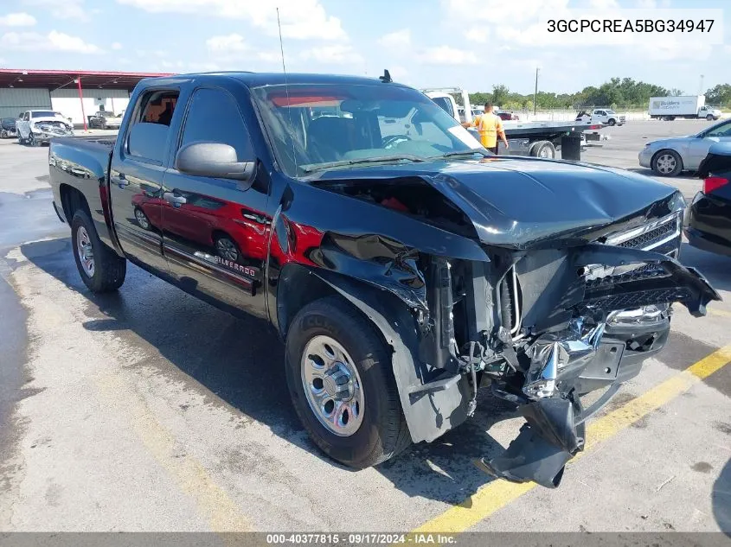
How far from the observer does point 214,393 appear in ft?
13.4

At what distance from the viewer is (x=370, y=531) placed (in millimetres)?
2752

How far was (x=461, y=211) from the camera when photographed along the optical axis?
8.07 ft

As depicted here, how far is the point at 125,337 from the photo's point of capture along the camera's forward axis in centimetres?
509

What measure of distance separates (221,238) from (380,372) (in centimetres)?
149

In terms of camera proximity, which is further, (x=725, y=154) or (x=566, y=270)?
(x=725, y=154)

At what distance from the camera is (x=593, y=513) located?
111 inches

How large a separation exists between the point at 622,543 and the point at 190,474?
6.92 feet

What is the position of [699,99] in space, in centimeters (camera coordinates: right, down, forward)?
(3717, -1935, 6769)

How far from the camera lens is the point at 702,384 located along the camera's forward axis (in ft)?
13.4

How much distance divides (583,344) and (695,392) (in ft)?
5.70

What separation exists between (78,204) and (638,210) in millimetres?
5248

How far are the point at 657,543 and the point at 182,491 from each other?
7.29 ft

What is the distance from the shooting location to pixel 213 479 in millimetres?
3156

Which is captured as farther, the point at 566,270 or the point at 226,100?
the point at 226,100

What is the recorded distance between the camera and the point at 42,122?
103 ft

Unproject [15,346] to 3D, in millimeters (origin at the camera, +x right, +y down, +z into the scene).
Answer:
(-2863, 601, 4969)

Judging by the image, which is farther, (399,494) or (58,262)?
(58,262)

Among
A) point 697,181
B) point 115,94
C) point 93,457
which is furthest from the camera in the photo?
point 115,94

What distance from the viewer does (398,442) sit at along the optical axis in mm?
2926

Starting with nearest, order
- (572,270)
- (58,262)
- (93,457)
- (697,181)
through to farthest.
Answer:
(572,270), (93,457), (58,262), (697,181)

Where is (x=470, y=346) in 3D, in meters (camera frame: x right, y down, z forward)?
(0.45, 0.31, 2.62)

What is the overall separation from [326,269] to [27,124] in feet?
113
